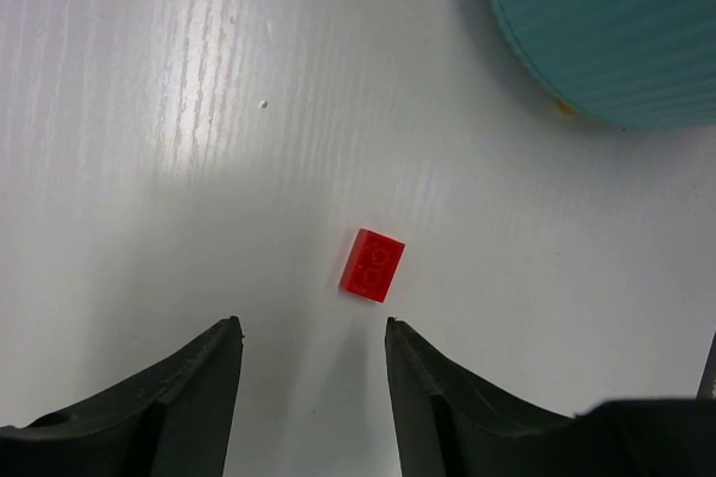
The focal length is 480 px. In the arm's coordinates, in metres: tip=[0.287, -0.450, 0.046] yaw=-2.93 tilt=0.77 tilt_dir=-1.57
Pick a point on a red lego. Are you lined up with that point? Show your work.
Red lego: pixel (375, 254)
Going straight down, the gripper lands at: (297, 310)
Error right in the image ~ 0.029 m
Error up in the image ~ 0.021 m
Image right, in the arm's axes = (cos(yaw), sin(yaw)) = (cos(-2.93), sin(-2.93)) = (-0.978, -0.210)
Image up, in the arm's axes = (-sin(yaw), cos(yaw)) = (0.210, -0.978)
Move = error right * image right + error up * image up = 0.029 * (-0.978, -0.210) + 0.021 * (0.210, -0.978) = (-0.024, -0.027) m
New position = tip + move = (0.287, -0.450) + (-0.024, -0.027) = (0.263, -0.477) m
Length of the move = sqrt((-0.024)**2 + (-0.027)**2) = 0.036 m
Lined up (within 0.02 m)? 0.036 >= 0.02, so no
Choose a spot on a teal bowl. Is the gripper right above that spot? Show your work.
Teal bowl: pixel (624, 50)
Going straight down, the gripper lands at: (297, 310)
Error right in the image ~ 0.085 m
Error up in the image ~ 0.081 m
Image right, in the arm's axes = (cos(yaw), sin(yaw)) = (cos(-2.93), sin(-2.93)) = (-0.978, -0.210)
Image up, in the arm's axes = (-sin(yaw), cos(yaw)) = (0.210, -0.978)
Move = error right * image right + error up * image up = 0.085 * (-0.978, -0.210) + 0.081 * (0.210, -0.978) = (-0.066, -0.097) m
New position = tip + move = (0.287, -0.450) + (-0.066, -0.097) = (0.221, -0.547) m
Length of the move = sqrt((-0.066)**2 + (-0.097)**2) = 0.117 m
Lined up (within 0.02 m)? 0.117 >= 0.02, so no
